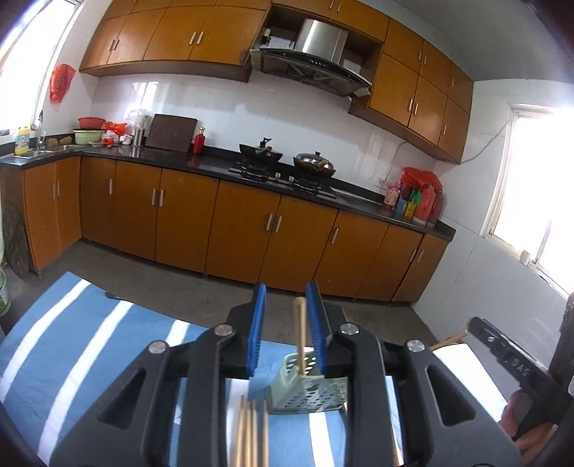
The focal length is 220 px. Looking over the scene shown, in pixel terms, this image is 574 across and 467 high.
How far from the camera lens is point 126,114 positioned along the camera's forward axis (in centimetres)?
136.3

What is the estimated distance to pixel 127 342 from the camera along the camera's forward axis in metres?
0.270

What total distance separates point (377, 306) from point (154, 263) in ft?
5.927

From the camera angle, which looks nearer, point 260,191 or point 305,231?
point 260,191

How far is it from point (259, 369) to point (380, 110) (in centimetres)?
163.1

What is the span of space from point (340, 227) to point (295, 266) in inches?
15.40

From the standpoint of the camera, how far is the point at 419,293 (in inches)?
67.84

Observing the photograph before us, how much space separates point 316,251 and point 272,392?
1.188 m

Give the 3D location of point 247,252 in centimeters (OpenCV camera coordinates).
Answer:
(-24.7, 11.1, 138.1)

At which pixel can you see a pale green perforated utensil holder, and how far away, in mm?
(308, 392), 222 mm

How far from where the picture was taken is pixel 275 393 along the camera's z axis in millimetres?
256

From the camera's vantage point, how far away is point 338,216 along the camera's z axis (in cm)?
134.7

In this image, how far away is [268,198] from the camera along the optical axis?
1.258 m

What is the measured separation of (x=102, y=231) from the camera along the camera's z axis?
1196 mm

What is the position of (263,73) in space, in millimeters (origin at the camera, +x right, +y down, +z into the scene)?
(-183, -1285, 1415)

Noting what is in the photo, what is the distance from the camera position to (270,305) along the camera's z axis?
4.616ft

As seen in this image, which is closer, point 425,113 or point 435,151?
point 425,113

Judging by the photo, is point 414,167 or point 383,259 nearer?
point 383,259

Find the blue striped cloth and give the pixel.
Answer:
(90, 342)
